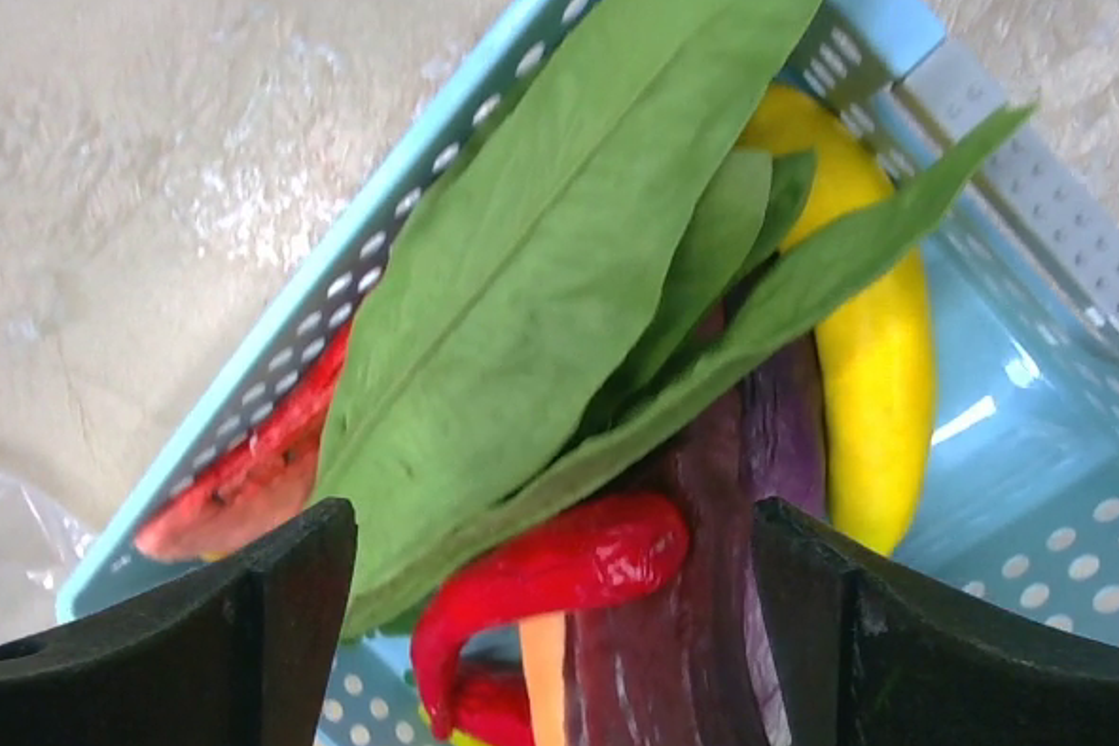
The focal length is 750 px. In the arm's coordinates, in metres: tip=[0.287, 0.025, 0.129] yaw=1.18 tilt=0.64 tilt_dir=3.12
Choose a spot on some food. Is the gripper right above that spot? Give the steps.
Food: pixel (875, 341)
Where the gripper would land: (569, 489)
Error right in the picture ≈ 0.068 m
Error up in the picture ≈ 0.024 m
Picture right, in the arm's axes = (cos(yaw), sin(yaw)) = (cos(1.18), sin(1.18)) = (0.381, 0.925)
Picture up, in the arm's axes = (-sin(yaw), cos(yaw)) = (-0.925, 0.381)
Move = error right × picture right + error up × picture up = 0.068 × (0.381, 0.925) + 0.024 × (-0.925, 0.381) = (0.004, 0.072) m
Target = tip + move = (0.287, 0.025) + (0.004, 0.072) = (0.291, 0.097) m
Distance to move = √(0.004² + 0.072²) = 0.072 m
Lined up (within 0.02 m)? 0.072 ≥ 0.02, so no
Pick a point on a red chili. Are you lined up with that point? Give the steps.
Red chili: pixel (610, 550)
Where the gripper would land: (569, 489)
Error right in the picture ≈ 0.007 m
Error up in the picture ≈ -0.019 m
Picture right, in the arm's axes = (cos(yaw), sin(yaw)) = (cos(1.18), sin(1.18)) = (0.381, 0.925)
Picture up, in the arm's axes = (-sin(yaw), cos(yaw)) = (-0.925, 0.381)
Move = error right × picture right + error up × picture up = 0.007 × (0.381, 0.925) + (-0.019) × (-0.925, 0.381) = (0.020, -0.001) m
Target = tip + move = (0.287, 0.025) + (0.020, -0.001) = (0.307, 0.024) m
Distance to move = √(0.020² + (-0.001)²) = 0.02002 m
Lined up (within 0.02 m)? 0.02002 ≥ 0.02, so no
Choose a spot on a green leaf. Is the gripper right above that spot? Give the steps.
Green leaf: pixel (858, 247)
Where the gripper would land: (569, 489)
Error right in the picture ≈ 0.054 m
Error up in the picture ≈ 0.052 m
Picture right, in the arm's axes = (cos(yaw), sin(yaw)) = (cos(1.18), sin(1.18)) = (0.381, 0.925)
Picture up, in the arm's axes = (-sin(yaw), cos(yaw)) = (-0.925, 0.381)
Move = error right × picture right + error up × picture up = 0.054 × (0.381, 0.925) + 0.052 × (-0.925, 0.381) = (-0.028, 0.070) m
Target = tip + move = (0.287, 0.025) + (-0.028, 0.070) = (0.259, 0.095) m
Distance to move = √((-0.028)² + 0.070²) = 0.075 m
Lined up (within 0.02 m)? 0.075 ≥ 0.02, so no
